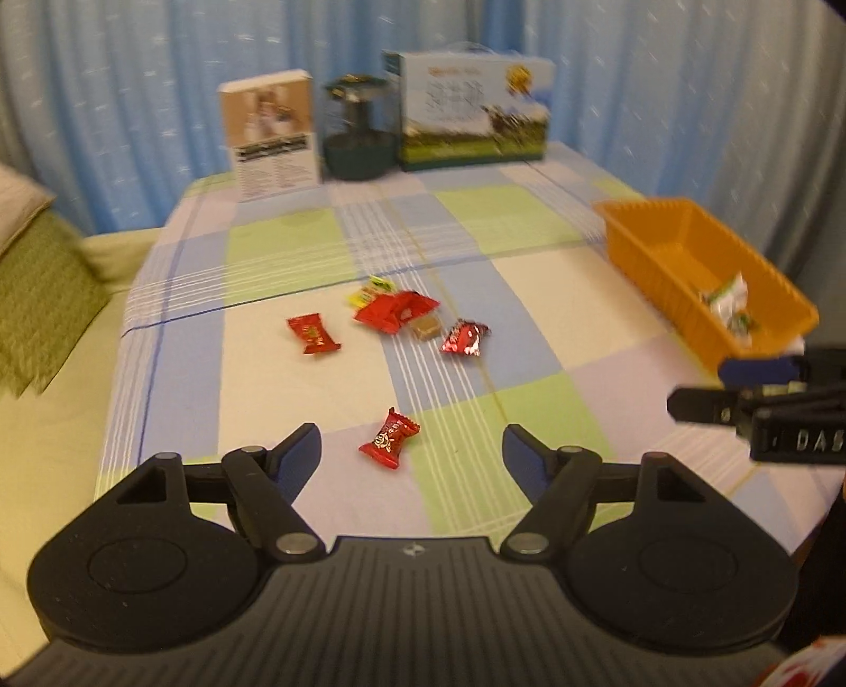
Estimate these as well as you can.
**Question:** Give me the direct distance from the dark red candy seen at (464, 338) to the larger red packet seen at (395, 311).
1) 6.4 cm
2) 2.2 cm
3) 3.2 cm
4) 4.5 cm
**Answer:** 1) 6.4 cm

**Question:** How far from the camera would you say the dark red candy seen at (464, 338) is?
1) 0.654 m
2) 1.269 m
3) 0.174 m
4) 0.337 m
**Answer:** 4) 0.337 m

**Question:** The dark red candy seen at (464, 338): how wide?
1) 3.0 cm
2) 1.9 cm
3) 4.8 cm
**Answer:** 1) 3.0 cm

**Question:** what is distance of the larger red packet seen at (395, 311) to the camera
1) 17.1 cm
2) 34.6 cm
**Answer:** 2) 34.6 cm

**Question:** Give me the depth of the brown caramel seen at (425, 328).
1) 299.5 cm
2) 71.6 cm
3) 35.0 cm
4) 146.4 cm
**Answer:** 3) 35.0 cm

